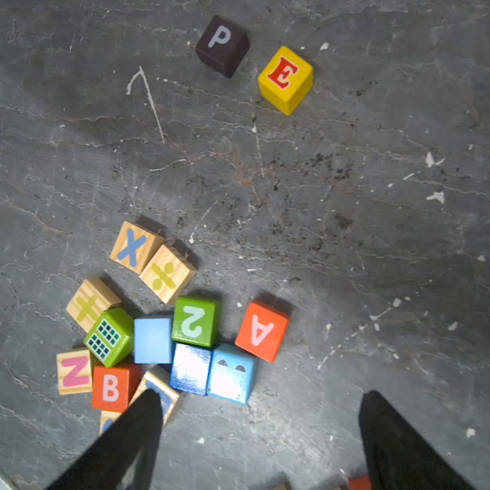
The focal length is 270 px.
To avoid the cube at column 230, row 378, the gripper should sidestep right.
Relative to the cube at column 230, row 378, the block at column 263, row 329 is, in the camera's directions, 0.022 m to the right, 0.030 m up and 0.002 m forward.
